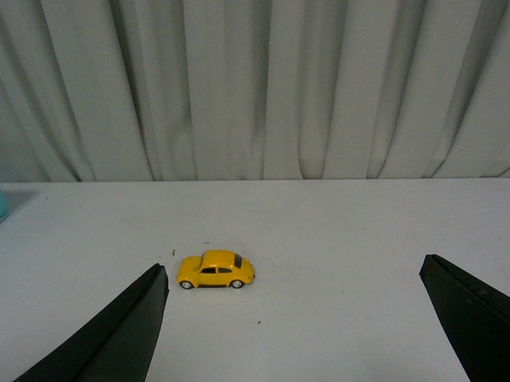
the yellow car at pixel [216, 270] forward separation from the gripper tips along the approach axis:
22.3cm
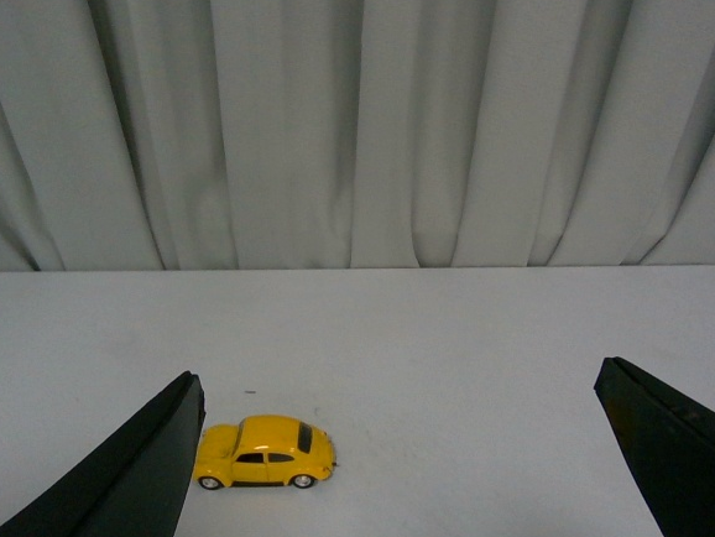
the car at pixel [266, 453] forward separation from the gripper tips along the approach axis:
13.5cm
